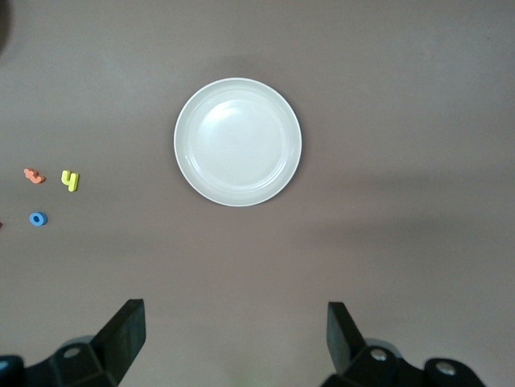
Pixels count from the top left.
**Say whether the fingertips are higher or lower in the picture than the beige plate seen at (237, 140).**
In the picture, the fingertips appear lower than the beige plate seen at (237, 140).

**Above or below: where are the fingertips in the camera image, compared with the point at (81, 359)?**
In the camera image, the fingertips are above the point at (81, 359).

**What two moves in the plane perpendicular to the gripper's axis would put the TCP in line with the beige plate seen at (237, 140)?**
It's 2.1 cm to the left and 10.6 cm up.

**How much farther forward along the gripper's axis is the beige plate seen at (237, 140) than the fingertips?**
Around 35.1 cm forward.

